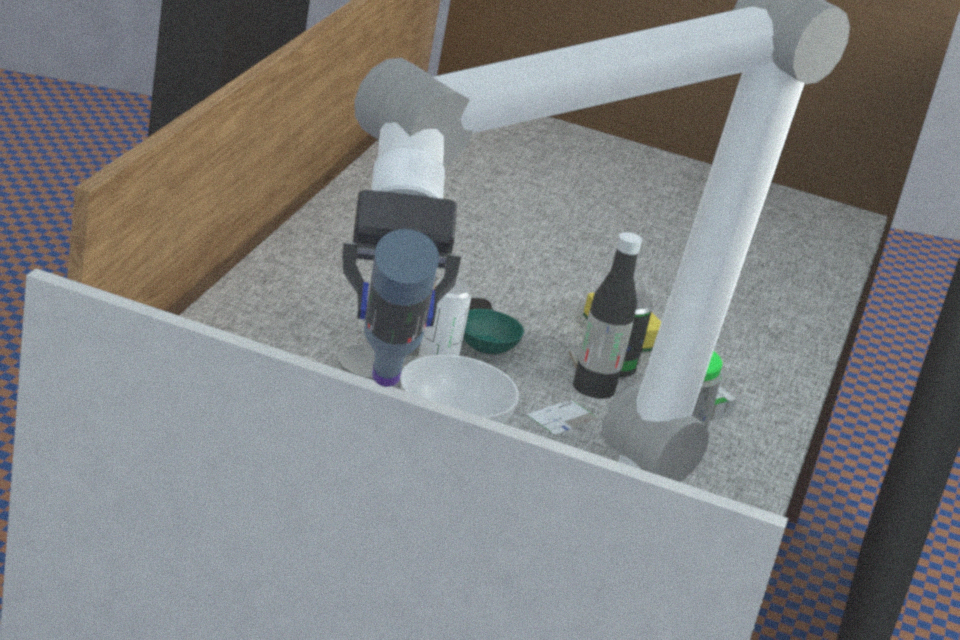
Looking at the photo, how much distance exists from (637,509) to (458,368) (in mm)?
554

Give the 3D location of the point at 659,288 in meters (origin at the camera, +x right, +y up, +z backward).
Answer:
(0.276, 0.048, -2.848)

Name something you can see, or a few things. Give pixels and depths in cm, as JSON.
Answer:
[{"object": "bowl", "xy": [462, 385], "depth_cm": 243.0}]

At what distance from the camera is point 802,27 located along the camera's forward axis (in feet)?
6.451

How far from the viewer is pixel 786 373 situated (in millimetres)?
2679

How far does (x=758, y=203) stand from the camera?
2088mm

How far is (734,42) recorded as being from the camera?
1.982 meters

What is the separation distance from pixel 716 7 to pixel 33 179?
1797 millimetres

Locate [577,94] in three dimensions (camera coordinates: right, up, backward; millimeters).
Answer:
(103, 238, -1962)

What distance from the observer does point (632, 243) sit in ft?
7.942

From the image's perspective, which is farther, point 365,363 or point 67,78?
point 67,78

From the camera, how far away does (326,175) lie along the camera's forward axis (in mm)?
3058

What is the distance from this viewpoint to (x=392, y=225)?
185.1 cm

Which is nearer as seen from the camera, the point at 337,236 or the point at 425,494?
the point at 425,494

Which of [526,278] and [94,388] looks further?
[526,278]

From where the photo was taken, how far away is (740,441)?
8.150ft

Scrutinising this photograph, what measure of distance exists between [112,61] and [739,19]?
10.046 feet

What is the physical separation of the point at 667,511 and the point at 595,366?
1.946ft
